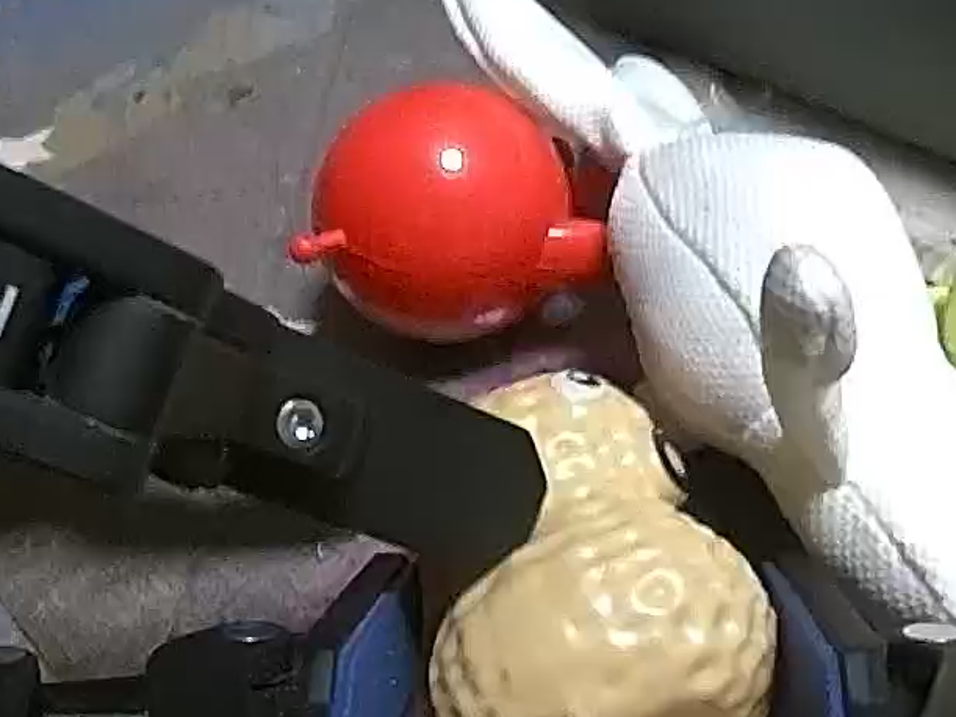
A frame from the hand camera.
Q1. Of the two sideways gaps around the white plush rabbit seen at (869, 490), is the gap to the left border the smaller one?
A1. No.

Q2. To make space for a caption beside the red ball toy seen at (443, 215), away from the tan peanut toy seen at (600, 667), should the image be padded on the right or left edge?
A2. Left.

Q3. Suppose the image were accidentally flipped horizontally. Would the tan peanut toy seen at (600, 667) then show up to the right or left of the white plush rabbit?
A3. Right.

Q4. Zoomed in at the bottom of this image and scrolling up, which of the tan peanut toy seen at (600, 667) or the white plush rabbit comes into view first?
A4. The tan peanut toy.

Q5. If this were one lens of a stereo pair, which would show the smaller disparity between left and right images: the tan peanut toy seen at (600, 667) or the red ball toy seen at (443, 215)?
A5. The red ball toy.

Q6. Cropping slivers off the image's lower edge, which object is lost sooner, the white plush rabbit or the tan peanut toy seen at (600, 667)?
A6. The tan peanut toy.

